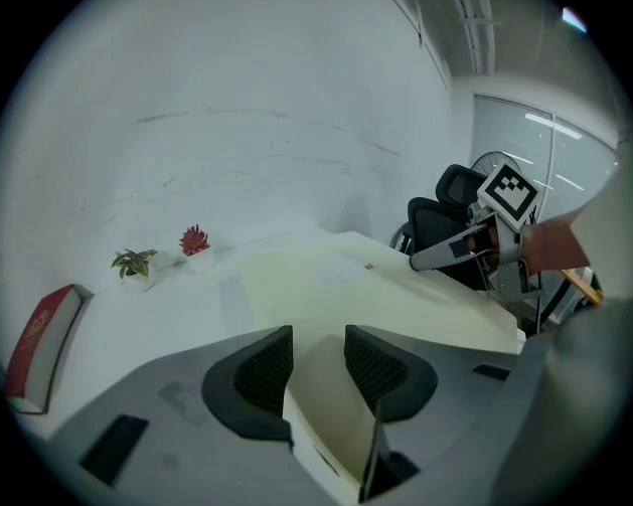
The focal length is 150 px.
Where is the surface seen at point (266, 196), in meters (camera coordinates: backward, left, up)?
(-0.357, 0.126, 0.141)

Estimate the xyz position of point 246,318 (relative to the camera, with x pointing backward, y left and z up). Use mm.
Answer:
(-190, 97, -90)

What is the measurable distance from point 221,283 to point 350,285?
0.23 meters

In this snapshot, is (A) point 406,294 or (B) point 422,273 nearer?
(A) point 406,294

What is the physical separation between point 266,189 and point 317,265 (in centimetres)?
27.8

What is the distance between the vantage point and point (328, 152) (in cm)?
41.1

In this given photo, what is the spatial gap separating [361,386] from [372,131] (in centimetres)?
72.1

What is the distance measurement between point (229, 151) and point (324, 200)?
0.31 meters

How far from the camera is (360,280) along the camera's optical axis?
0.505 feet

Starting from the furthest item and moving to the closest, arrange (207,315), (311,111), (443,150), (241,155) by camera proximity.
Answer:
(443,150) > (311,111) > (241,155) > (207,315)

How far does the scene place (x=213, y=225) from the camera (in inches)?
11.96

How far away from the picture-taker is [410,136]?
65.6 centimetres

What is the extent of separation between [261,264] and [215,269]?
18.3 cm

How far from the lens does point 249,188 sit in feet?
1.06

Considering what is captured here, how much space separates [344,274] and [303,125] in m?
0.40

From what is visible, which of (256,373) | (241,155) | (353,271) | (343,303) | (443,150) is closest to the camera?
(256,373)

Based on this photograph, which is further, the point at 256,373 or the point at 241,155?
the point at 241,155

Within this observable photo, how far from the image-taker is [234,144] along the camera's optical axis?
0.848 feet

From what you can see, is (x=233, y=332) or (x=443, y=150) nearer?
(x=233, y=332)

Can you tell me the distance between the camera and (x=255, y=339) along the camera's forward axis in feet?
0.24

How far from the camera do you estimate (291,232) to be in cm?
44.3

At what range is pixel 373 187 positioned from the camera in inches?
24.56

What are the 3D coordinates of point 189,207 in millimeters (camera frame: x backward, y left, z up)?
(-255, 262, 93)
